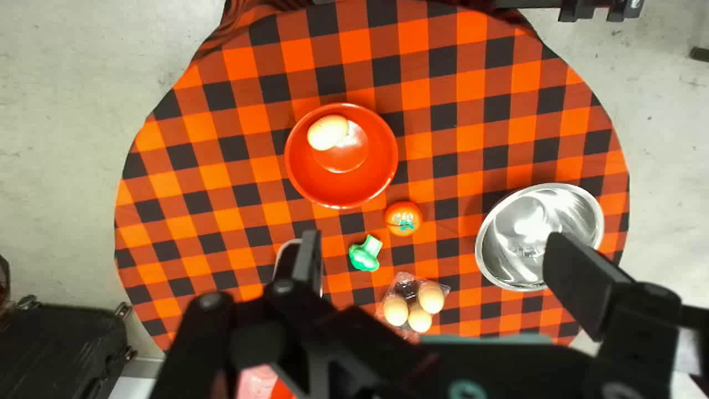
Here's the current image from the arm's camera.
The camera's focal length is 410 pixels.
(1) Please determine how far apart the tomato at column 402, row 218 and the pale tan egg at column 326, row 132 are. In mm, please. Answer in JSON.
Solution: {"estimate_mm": 188}
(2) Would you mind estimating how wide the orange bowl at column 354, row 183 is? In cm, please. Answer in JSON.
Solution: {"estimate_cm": 16.5}
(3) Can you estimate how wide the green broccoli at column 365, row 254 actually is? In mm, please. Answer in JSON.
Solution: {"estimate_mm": 51}
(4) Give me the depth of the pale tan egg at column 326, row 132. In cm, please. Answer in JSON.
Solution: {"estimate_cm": 58.0}
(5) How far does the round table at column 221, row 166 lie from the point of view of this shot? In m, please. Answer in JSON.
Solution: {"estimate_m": 0.647}
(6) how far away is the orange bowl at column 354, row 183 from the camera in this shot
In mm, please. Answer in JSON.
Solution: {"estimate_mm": 651}
